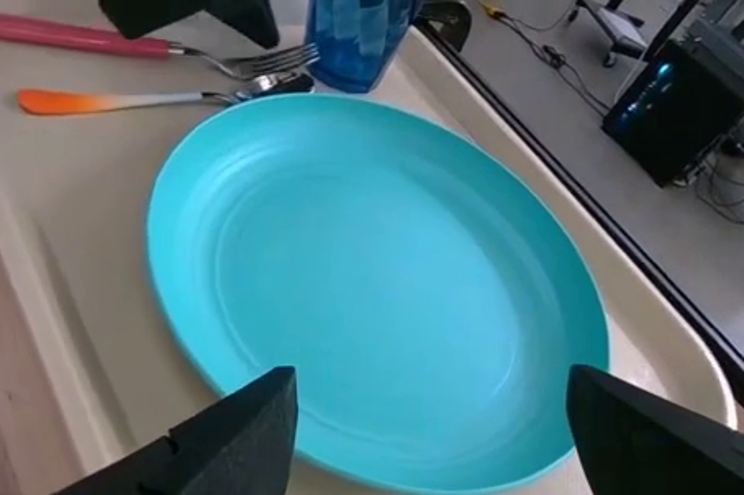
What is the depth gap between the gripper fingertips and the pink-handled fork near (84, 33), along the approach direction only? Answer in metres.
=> approximately 0.253 metres
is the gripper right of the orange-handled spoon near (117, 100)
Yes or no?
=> yes
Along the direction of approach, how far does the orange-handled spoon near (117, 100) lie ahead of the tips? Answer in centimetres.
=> approximately 22.8 centimetres
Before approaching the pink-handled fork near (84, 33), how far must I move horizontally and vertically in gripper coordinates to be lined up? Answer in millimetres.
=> left 195 millimetres, up 91 millimetres
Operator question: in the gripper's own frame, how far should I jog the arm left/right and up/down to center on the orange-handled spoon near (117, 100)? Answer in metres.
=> left 0.169 metres, up 0.053 metres
